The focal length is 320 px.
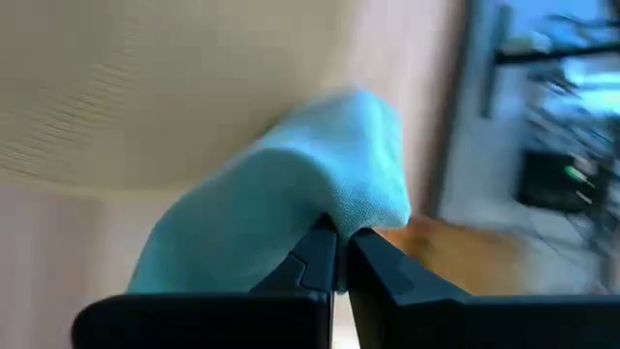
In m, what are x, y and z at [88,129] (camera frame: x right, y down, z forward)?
(-0.136, -0.028, 0.191)

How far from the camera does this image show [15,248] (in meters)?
0.179

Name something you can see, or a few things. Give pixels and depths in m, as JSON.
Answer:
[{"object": "teal napkin", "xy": [290, 209], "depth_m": 0.113}]

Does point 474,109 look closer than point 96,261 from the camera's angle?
No

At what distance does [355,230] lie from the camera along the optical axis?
0.090 metres

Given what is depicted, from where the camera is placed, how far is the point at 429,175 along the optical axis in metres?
0.406

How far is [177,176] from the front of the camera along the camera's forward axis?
224 millimetres

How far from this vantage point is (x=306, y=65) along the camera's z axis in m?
0.275

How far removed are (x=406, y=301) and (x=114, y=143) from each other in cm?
20.8

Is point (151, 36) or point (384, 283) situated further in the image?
point (151, 36)

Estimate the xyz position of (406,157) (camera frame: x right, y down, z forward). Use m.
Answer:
(0.116, -0.021, 0.374)

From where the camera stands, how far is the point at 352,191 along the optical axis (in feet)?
0.325

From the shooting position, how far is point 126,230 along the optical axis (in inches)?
8.31

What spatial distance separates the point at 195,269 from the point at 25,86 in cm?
14.6

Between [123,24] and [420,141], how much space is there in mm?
326

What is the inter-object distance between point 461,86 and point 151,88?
0.391 meters

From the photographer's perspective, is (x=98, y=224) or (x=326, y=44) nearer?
(x=98, y=224)

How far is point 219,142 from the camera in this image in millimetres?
239
